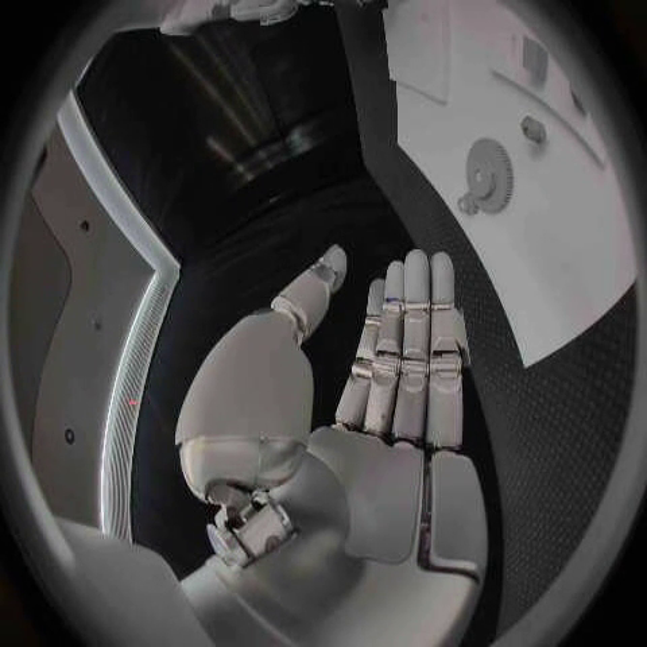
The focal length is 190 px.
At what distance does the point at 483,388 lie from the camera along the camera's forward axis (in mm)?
223

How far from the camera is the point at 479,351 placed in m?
0.22

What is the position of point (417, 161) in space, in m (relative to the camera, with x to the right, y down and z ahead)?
(0.151, -0.219, 0.241)

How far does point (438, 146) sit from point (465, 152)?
5.5 cm

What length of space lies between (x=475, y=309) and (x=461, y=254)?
6.6 centimetres

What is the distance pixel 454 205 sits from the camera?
191 millimetres

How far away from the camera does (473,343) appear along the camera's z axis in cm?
23.4

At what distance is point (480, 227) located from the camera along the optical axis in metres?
0.16

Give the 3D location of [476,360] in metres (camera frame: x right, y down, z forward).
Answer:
(0.237, 0.047, 0.234)

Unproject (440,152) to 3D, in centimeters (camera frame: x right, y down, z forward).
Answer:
(15.0, -18.2, 17.6)

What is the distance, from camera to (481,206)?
0.442ft

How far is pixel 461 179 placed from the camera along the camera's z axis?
0.16m

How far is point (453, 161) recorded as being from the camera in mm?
158

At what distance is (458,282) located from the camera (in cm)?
24.2
